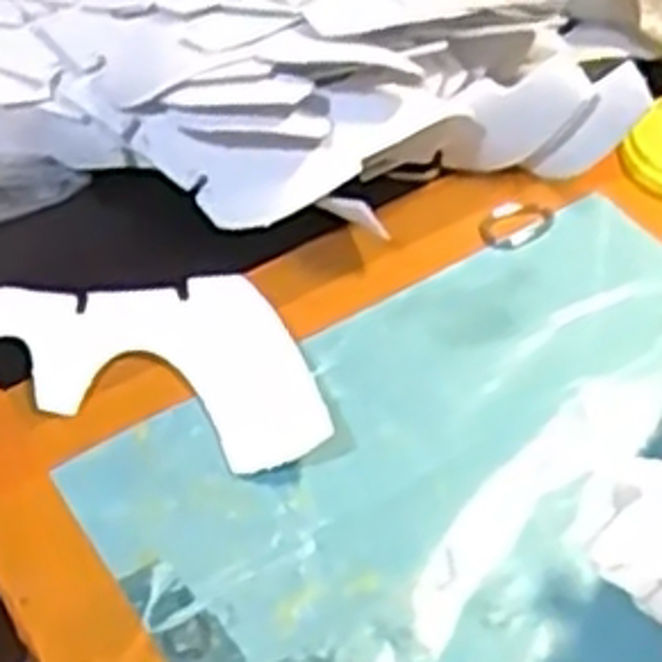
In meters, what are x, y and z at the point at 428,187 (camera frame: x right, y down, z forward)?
(0.039, -0.058, 0.530)

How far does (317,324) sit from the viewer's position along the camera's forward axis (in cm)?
49.1

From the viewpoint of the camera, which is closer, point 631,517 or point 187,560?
point 631,517

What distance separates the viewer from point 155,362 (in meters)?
0.482

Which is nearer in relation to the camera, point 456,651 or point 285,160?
point 456,651

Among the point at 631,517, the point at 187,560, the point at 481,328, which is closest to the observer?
the point at 631,517

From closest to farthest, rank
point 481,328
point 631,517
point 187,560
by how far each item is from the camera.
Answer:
1. point 631,517
2. point 187,560
3. point 481,328

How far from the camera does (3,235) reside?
1.776ft

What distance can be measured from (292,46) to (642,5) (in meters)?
0.146

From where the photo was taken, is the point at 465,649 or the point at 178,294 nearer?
the point at 465,649

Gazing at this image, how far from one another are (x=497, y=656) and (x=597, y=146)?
20.9cm

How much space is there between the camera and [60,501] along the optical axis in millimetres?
440

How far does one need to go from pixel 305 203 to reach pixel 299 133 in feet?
0.087

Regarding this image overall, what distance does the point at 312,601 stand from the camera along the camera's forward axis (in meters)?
0.410

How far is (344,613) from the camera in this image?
407 millimetres

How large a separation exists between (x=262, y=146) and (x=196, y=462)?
4.89 inches

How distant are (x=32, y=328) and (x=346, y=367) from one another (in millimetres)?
121

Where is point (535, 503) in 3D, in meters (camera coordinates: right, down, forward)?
(0.067, 0.057, 0.429)

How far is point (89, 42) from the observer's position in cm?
51.3

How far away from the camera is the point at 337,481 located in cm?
44.4

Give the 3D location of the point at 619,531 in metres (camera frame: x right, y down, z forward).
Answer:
(0.082, 0.057, 0.371)

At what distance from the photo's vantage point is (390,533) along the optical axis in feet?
1.400

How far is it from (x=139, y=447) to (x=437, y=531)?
111mm
